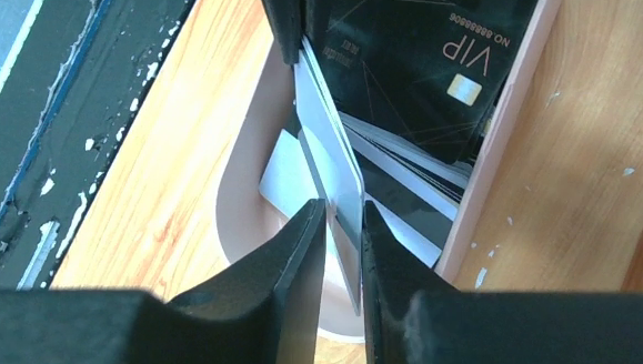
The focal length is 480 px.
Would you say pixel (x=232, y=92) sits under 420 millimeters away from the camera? Yes
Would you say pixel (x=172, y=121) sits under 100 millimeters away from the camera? No
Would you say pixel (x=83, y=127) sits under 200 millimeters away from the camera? No
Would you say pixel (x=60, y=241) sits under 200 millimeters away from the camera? No
